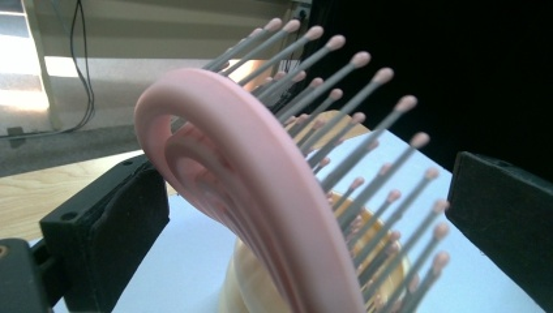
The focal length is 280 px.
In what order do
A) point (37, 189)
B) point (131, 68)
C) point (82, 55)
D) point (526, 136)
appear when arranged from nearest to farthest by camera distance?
point (37, 189) < point (526, 136) < point (82, 55) < point (131, 68)

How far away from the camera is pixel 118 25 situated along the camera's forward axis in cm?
116.9

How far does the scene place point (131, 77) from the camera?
179.2 centimetres

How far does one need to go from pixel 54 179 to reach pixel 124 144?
1.138m

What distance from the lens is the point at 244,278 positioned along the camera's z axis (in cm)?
13.7

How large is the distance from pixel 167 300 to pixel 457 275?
0.921 feet

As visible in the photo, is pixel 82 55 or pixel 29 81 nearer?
pixel 82 55

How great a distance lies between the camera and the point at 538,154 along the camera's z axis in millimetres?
747

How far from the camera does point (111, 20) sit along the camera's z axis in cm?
114.6

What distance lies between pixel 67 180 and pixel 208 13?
1.313 metres

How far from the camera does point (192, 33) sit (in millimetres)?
1384

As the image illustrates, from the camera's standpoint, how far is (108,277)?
0.063m

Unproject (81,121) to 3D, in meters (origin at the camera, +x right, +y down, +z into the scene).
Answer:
(-0.932, -0.166, 1.343)

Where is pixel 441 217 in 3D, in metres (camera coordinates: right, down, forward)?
(0.209, 0.077, 0.357)

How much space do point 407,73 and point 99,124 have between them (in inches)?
54.44

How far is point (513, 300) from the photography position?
0.932 ft

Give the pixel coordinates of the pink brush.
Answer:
(261, 196)

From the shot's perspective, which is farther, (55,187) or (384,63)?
(384,63)
